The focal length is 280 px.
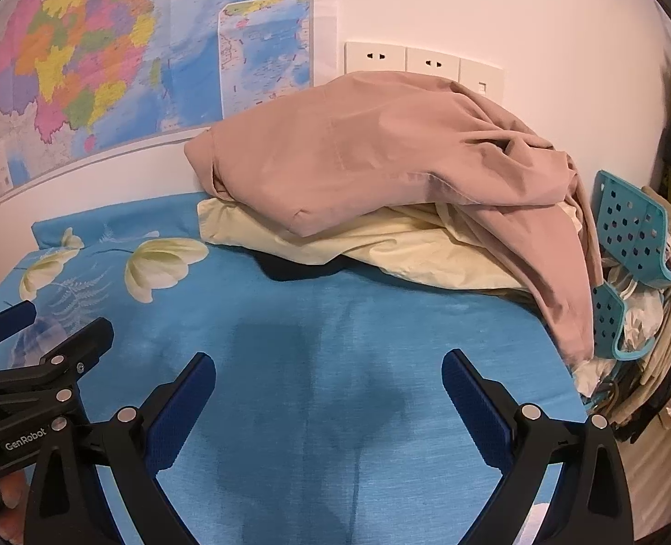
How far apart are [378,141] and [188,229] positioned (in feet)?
1.036

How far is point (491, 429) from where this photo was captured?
6.7 centimetres

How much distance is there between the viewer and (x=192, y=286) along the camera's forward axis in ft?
0.986

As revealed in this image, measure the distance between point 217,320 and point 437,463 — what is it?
0.769 ft

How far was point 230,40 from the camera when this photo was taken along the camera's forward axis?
27.1 centimetres

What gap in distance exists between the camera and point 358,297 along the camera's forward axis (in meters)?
0.287

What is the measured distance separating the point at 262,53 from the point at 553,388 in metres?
0.512

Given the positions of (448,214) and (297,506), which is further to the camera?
(448,214)

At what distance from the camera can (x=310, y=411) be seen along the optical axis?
194 millimetres

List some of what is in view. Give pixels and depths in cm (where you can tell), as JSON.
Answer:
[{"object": "pale yellow garment", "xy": [327, 241], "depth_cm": 24.9}, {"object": "folded pink garment", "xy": [372, 154], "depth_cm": 21.4}, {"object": "blue flowered cloth", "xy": [327, 310], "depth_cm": 27.4}, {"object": "teal perforated basket", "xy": [629, 217]}]

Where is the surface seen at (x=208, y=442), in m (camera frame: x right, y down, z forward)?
(-0.092, 0.124, 0.166)

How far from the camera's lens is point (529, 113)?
295mm

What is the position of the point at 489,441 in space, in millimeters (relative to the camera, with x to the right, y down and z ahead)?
(48, 51, 66)

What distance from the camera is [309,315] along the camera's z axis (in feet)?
0.882

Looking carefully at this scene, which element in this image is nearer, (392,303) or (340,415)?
(340,415)

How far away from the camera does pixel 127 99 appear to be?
30.1 cm

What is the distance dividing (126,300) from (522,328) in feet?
1.495

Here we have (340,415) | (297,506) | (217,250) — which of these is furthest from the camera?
(217,250)
